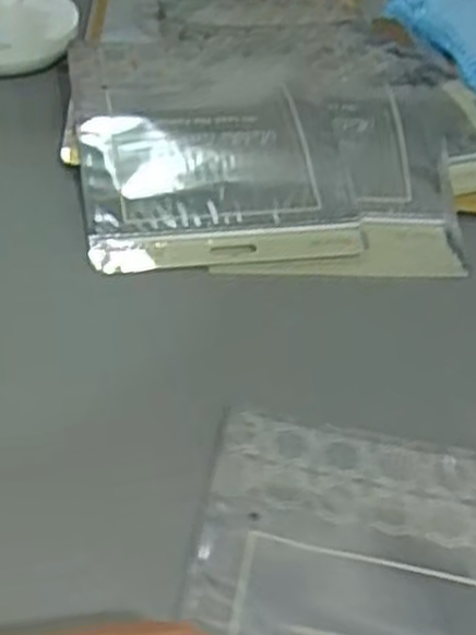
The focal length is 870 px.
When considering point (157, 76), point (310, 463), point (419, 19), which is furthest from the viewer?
point (419, 19)

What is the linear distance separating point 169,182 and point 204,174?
31 millimetres

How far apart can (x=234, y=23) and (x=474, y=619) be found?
1.780 ft

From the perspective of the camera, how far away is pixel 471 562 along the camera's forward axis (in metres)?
0.41

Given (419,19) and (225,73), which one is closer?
(225,73)

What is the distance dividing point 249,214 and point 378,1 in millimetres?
405

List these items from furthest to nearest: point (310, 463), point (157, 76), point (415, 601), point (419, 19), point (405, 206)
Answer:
point (419, 19) > point (157, 76) > point (405, 206) > point (310, 463) > point (415, 601)

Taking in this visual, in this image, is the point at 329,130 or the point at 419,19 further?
the point at 419,19

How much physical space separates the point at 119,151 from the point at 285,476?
277mm

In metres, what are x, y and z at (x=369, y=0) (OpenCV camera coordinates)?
(0.127, -0.305, 0.893)

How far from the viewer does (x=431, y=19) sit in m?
0.85

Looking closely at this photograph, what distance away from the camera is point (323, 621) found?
1.231ft

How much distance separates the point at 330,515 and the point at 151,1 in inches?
21.11

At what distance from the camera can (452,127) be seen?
660 millimetres

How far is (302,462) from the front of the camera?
1.443ft

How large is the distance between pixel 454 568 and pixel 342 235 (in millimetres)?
246

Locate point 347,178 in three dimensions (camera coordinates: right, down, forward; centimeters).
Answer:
(7.4, -9.4, 61.2)

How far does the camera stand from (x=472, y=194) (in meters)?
0.63

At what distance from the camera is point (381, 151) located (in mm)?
628

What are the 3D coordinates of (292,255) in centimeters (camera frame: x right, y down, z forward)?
(3.4, -3.8, 56.4)

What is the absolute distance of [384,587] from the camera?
0.39m

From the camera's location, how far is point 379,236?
58.9 cm

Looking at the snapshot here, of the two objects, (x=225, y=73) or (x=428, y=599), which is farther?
(x=225, y=73)
